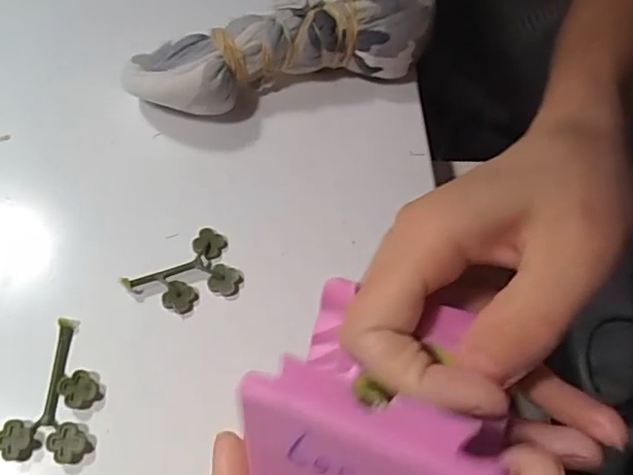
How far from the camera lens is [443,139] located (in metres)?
1.02

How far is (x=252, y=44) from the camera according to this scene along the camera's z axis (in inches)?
10.42

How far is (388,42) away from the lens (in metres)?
0.28

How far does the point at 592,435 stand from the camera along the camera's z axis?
172 millimetres

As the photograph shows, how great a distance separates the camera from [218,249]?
0.26 metres

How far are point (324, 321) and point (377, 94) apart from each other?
0.17 m

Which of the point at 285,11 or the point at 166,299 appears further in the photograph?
the point at 285,11

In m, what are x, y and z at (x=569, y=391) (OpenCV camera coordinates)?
(0.073, 0.044, 0.176)

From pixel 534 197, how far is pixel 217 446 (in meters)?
0.12

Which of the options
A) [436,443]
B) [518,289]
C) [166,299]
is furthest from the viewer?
[166,299]

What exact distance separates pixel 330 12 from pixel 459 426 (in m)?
0.21

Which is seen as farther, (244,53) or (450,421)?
(244,53)

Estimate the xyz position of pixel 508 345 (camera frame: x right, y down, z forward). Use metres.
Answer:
(0.050, 0.028, 0.157)

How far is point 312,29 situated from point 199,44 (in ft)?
0.18

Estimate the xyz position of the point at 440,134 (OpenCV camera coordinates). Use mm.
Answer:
(216, -182, 1017)

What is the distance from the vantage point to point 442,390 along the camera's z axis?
0.511 ft

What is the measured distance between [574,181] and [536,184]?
0.01 meters

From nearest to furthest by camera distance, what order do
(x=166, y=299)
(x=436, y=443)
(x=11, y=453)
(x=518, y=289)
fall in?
(x=436, y=443)
(x=518, y=289)
(x=11, y=453)
(x=166, y=299)

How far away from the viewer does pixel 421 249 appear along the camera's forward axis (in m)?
0.17

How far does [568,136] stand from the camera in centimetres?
18.7

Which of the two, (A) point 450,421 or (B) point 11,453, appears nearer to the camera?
(A) point 450,421

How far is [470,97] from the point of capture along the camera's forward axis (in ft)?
3.84

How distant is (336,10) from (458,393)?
0.650ft
